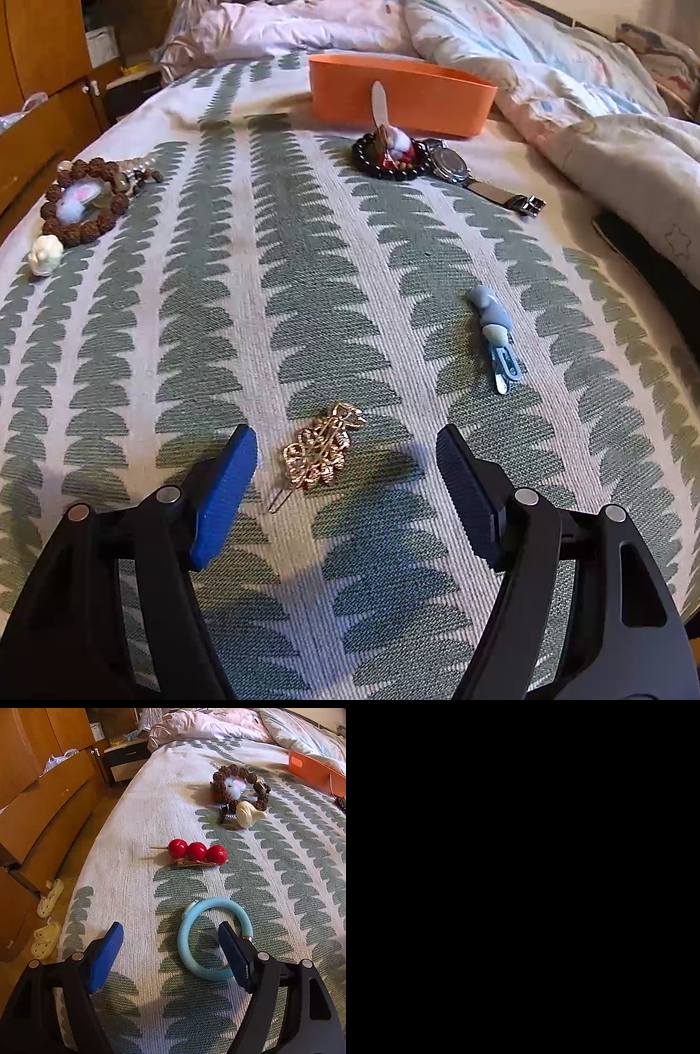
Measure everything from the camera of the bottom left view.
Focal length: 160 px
Say the depth of the red three-ball hair clip located at (197,853). Round it. -> 14 centimeters
Checking: how far is the surface at (214,798) from my camera right now? Round it. -> 22 centimeters
what depth is the surface at (217,883) at
Round it. -> 14 centimeters
Which object lies further away from the lens, the surface at (125,743) or the surface at (226,753)? -> the surface at (125,743)
I want to know how far the surface at (284,891) is from the camera. Round it. -> 13 centimeters
Which has the lower depth value, the surface at (250,770) or the surface at (261,863)? -> the surface at (261,863)
how far is it the red three-ball hair clip located at (197,853) to the surface at (250,770)
Round it. -> 34 centimeters
